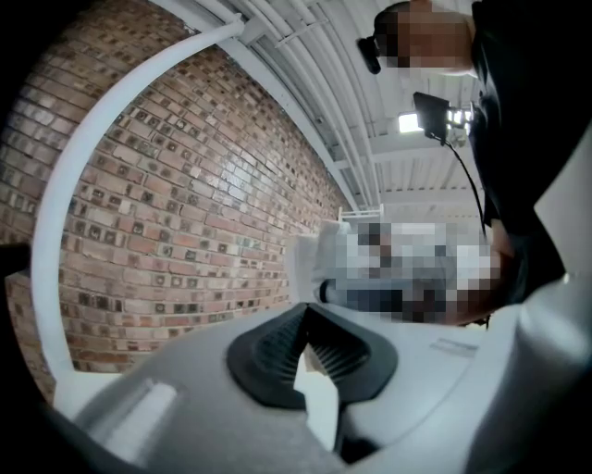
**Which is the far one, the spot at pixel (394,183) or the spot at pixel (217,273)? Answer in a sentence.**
Of the spot at pixel (394,183) and the spot at pixel (217,273), the one sitting further away is the spot at pixel (394,183).

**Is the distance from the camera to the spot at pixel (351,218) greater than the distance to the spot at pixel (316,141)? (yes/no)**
yes

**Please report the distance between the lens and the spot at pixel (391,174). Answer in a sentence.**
From the viewpoint of this photo, the spot at pixel (391,174) is 6.9ft away.

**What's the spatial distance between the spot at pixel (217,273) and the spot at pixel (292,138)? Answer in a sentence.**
The distance of the spot at pixel (217,273) from the spot at pixel (292,138) is about 3.9ft.

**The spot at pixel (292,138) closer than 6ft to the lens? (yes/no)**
yes

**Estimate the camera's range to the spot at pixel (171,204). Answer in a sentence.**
The estimated depth of the spot at pixel (171,204) from the camera is 1.5ft.

